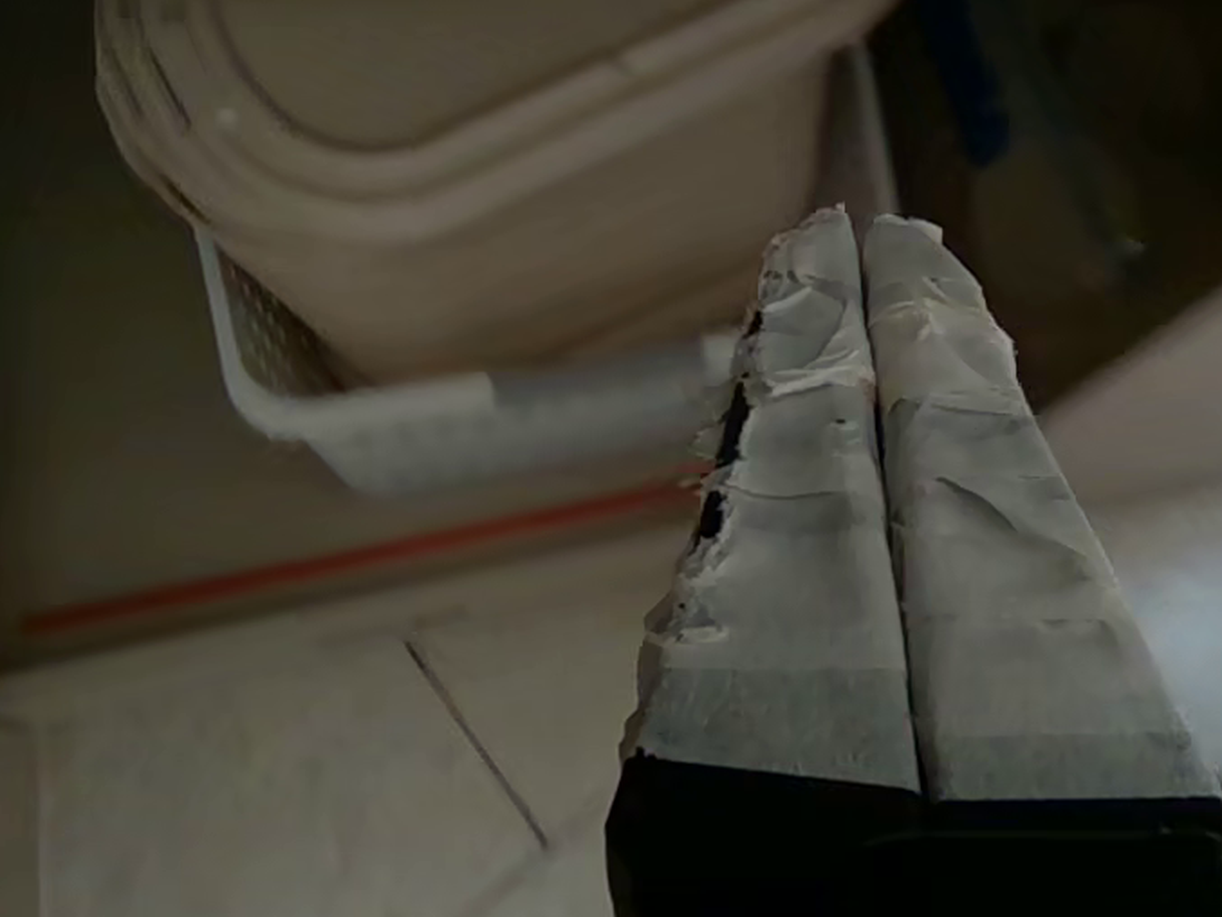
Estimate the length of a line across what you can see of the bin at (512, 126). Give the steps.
Physical size ~ 22.2 cm
Endpoints: (123, 153), (822, 105)
Apparent size = sqrt((822 - 123)**2 + (153 - 105)**2) = 701 px
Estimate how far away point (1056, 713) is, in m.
0.07
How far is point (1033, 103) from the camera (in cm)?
50.5
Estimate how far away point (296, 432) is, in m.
0.40
